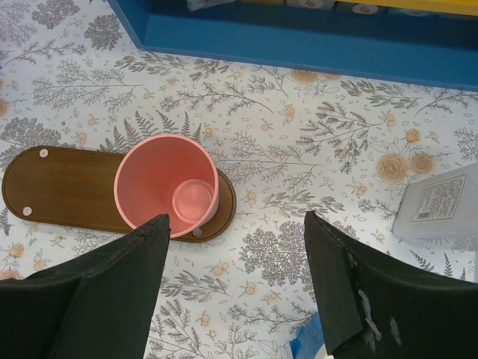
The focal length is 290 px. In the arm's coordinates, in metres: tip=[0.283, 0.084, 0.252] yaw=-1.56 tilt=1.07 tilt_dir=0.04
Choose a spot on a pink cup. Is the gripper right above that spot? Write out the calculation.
Pink cup: pixel (166, 175)
Spot straight below the gripper: (247, 234)
Gap right in the picture ~ -0.088 m
Gap up in the picture ~ 0.062 m
Picture right, in the arm's axes = (cos(yaw), sin(yaw)) = (cos(-1.56), sin(-1.56)) = (0.011, -1.000)
Picture up, in the arm's axes = (-sin(yaw), cos(yaw)) = (1.000, 0.011)
Move = gap right * picture right + gap up * picture up = -0.088 * (0.011, -1.000) + 0.062 * (1.000, 0.011) = (0.061, 0.089) m
Target = tip + move = (0.283, 0.084) + (0.061, 0.089) = (0.344, 0.173) m
Distance to move = sqrt(0.061**2 + 0.089**2) = 0.108 m
Lined up (within 0.02 m)? 0.108 >= 0.02, so no
